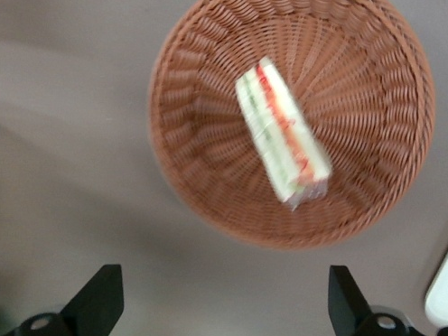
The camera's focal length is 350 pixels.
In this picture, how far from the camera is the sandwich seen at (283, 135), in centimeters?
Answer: The depth is 31.1 cm.
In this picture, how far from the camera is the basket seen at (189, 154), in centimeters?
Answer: The depth is 41.1 cm.
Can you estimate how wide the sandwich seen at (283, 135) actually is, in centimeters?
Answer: 5.0 cm wide.
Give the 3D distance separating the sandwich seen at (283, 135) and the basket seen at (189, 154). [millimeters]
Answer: I get 143 mm.
